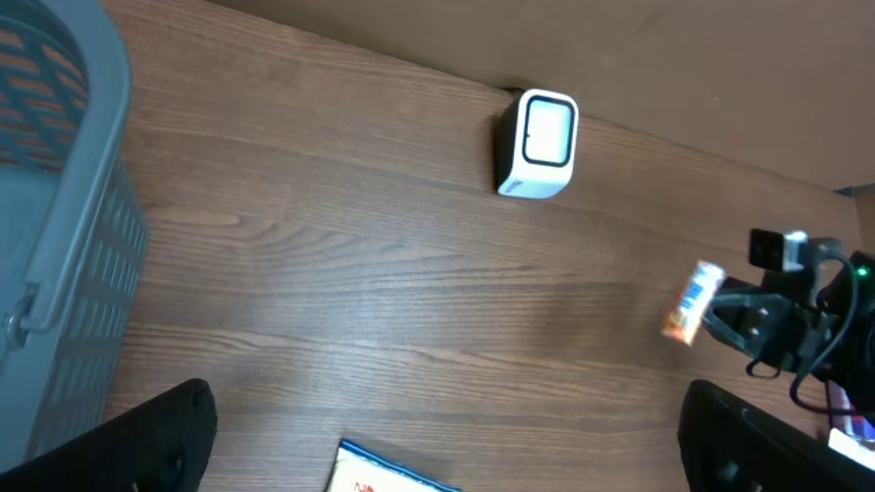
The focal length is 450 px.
1. Where along the depth axis is the basket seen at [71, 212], counting from the camera in inches?
7.9
2. Give the distance from the end effector fingertips to the small packet seen at [681, 323]. I need it in inches.
14.6
3. How far should you strafe to line up with the basket in inches? Use signs: + is left.
+6.6
